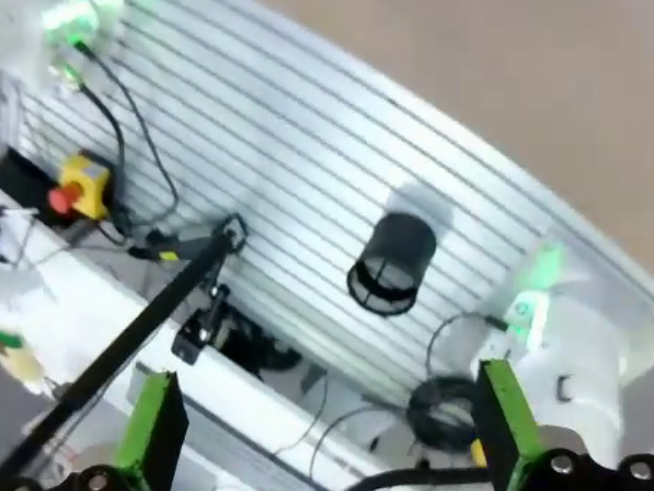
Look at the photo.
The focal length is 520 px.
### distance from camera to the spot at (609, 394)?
470 mm

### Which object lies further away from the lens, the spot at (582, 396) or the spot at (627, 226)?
The spot at (582, 396)

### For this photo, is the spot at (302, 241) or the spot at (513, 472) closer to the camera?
The spot at (513, 472)

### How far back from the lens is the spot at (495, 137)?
392 mm

